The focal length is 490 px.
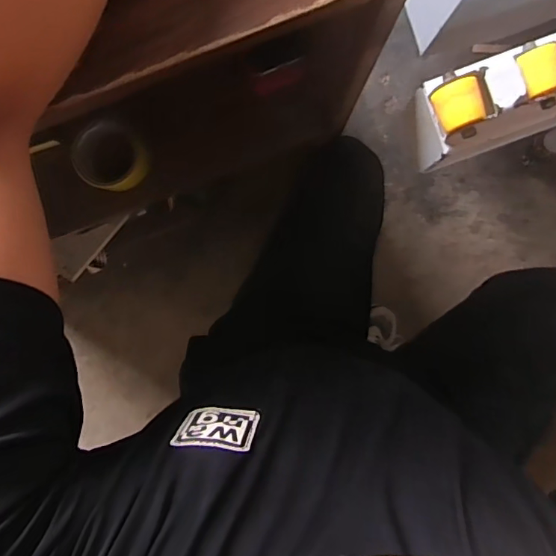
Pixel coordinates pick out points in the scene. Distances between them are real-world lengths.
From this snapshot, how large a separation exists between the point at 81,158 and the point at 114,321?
0.629 m

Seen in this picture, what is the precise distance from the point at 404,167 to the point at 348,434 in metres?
0.958

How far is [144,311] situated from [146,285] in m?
0.065

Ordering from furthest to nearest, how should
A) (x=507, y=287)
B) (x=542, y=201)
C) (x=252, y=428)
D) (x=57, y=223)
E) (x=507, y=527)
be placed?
(x=542, y=201)
(x=57, y=223)
(x=507, y=287)
(x=252, y=428)
(x=507, y=527)

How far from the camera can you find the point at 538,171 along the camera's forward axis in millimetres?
1125

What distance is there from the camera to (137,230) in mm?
1161

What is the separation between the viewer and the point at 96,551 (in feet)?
0.702

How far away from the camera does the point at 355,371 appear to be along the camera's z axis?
45.2 cm

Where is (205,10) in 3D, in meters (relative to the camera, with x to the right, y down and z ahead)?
(-0.042, -0.155, 0.282)

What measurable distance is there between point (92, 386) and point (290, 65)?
36.24 inches

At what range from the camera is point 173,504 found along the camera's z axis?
240 millimetres

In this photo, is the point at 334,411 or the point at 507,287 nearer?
the point at 334,411

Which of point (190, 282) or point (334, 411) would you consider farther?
point (190, 282)

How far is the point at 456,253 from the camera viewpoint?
116.5 cm

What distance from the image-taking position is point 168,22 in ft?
0.924

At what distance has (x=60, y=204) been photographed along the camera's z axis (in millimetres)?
918

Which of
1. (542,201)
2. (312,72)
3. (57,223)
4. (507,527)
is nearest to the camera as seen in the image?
(507,527)

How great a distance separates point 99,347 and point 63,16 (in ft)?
3.480

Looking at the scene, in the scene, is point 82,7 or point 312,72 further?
point 312,72

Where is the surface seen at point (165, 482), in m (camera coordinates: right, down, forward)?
(-0.058, 0.105, 0.250)

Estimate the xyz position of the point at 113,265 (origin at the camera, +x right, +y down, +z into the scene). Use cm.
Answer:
(-39.7, -3.0, 117.1)

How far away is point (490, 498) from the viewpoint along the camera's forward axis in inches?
10.67

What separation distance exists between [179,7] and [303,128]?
40.2cm
